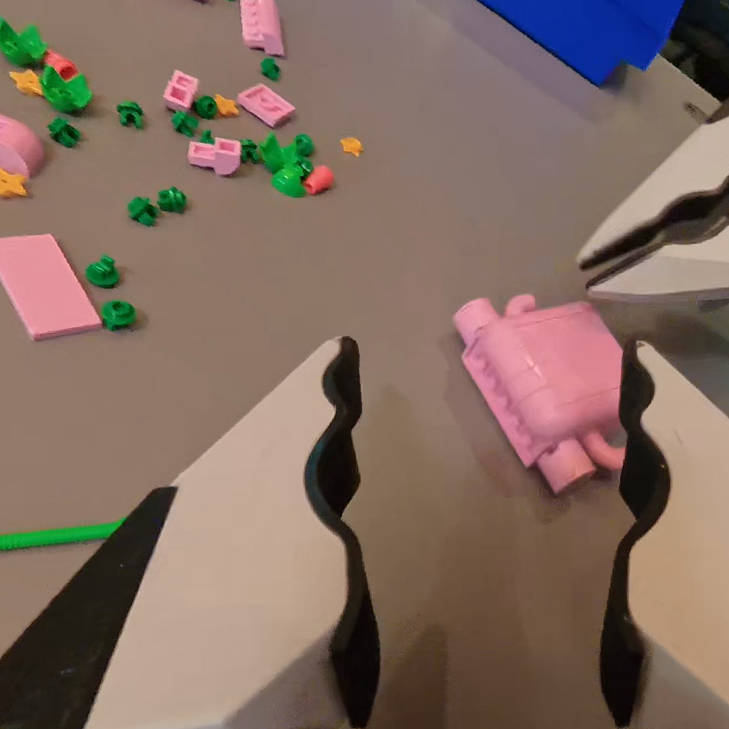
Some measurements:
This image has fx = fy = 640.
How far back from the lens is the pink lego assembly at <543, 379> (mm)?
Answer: 199 mm
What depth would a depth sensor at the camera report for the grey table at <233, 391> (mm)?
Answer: 194 mm
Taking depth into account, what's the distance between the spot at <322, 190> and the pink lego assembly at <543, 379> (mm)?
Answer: 119 mm
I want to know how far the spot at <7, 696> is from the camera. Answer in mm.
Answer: 72 mm
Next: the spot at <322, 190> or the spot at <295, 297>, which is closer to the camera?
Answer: the spot at <295, 297>
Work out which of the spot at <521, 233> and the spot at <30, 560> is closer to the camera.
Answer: the spot at <30, 560>
